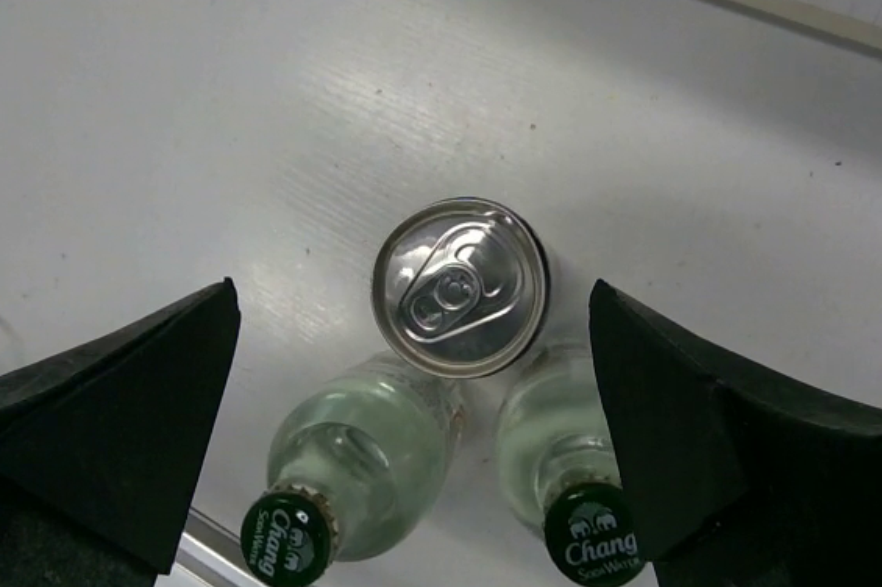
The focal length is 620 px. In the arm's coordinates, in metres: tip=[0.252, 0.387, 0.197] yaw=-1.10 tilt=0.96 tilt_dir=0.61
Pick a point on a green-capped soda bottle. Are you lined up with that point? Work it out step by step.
Green-capped soda bottle: at (359, 459)
Going straight down, the gripper lands at: (440, 293)
Error right in the image ≈ -0.029 m
Error up in the image ≈ -0.054 m
Image right, in the arm's axes = (cos(yaw), sin(yaw)) = (cos(-1.10), sin(-1.10)) = (0.454, -0.891)
Image up, in the arm's axes = (-sin(yaw), cos(yaw)) = (0.891, 0.454)
Move = error right × image right + error up × image up = -0.029 × (0.454, -0.891) + (-0.054) × (0.891, 0.454) = (-0.061, 0.001) m
Goal = tip + move = (0.252, 0.387) + (-0.061, 0.001) = (0.191, 0.388) m
Distance to move = √((-0.061)² + 0.001²) = 0.061 m
Lined up (within 0.02 m)? 0.061 ≥ 0.02, so no
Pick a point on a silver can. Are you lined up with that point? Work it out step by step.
Silver can: at (459, 280)
Going straight down, the gripper lands at: (440, 293)
Error right in the image ≈ 0.005 m
Error up in the image ≈ 0.004 m
Image right, in the arm's axes = (cos(yaw), sin(yaw)) = (cos(-1.10), sin(-1.10)) = (0.454, -0.891)
Image up, in the arm's axes = (-sin(yaw), cos(yaw)) = (0.891, 0.454)
Move = error right × image right + error up × image up = 0.005 × (0.454, -0.891) + 0.004 × (0.891, 0.454) = (0.006, -0.003) m
Goal = tip + move = (0.252, 0.387) + (0.006, -0.003) = (0.258, 0.384) m
Distance to move = √(0.006² + (-0.003)²) = 0.007 m
Lined up (within 0.02 m)? 0.007 < 0.02, so yes
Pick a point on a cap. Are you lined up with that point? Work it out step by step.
Cap: at (286, 534)
Going straight down, the gripper lands at: (440, 293)
Error right in the image ≈ -0.039 m
Error up in the image ≈ -0.065 m
Image right, in the arm's axes = (cos(yaw), sin(yaw)) = (cos(-1.10), sin(-1.10)) = (0.454, -0.891)
Image up, in the arm's axes = (-sin(yaw), cos(yaw)) = (0.891, 0.454)
Move = error right × image right + error up × image up = -0.039 × (0.454, -0.891) + (-0.065) × (0.891, 0.454) = (-0.076, 0.005) m
Goal = tip + move = (0.252, 0.387) + (-0.076, 0.005) = (0.176, 0.392) m
Distance to move = √((-0.076)² + 0.005²) = 0.076 m
Lined up (within 0.02 m)? 0.076 ≥ 0.02, so no
